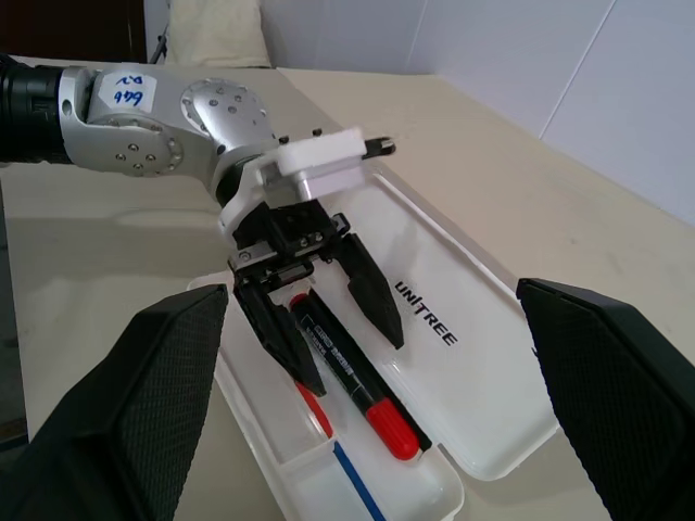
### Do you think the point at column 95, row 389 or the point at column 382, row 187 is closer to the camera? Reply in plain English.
The point at column 95, row 389.

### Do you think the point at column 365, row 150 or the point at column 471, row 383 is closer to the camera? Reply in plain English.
The point at column 365, row 150.

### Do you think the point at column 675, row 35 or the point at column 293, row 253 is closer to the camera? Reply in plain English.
The point at column 293, row 253.

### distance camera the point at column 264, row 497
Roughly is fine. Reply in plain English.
Roughly 220 mm from the viewpoint.

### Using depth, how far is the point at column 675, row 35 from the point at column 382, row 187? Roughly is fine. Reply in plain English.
Somewhere around 622 mm.

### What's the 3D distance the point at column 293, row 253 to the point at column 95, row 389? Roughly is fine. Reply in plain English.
Close to 196 mm.

